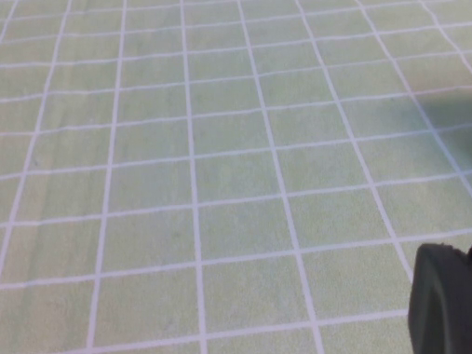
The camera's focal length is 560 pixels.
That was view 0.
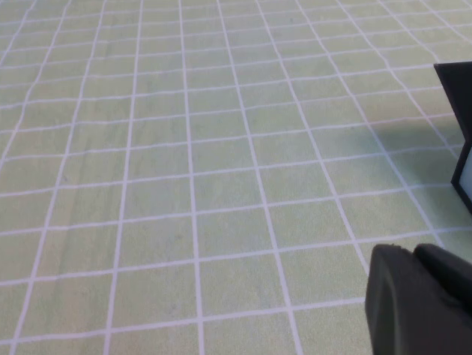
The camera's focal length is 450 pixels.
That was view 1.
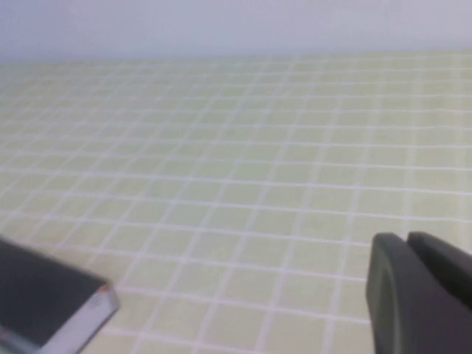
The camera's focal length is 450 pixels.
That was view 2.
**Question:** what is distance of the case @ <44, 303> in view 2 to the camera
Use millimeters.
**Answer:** Looks like 356 millimeters.

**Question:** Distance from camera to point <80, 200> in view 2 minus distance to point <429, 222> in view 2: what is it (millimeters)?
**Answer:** Looks like 115 millimeters.

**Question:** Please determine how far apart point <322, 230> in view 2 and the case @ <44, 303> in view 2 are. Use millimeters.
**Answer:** They're about 254 millimeters apart.

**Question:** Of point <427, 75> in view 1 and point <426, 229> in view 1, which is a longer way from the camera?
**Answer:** It's point <427, 75> in view 1.

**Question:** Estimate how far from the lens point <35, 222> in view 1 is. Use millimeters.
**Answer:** It's roughly 299 millimeters from the lens.

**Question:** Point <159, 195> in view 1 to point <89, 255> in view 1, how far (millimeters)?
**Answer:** My estimate is 62 millimeters.

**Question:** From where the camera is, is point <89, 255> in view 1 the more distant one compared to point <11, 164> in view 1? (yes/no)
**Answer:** No

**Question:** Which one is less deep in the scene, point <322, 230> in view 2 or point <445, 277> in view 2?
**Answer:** Should be point <445, 277> in view 2.

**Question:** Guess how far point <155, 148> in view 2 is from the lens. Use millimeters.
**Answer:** I'd say 610 millimeters.

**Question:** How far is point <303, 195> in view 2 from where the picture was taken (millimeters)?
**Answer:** 484 millimeters.

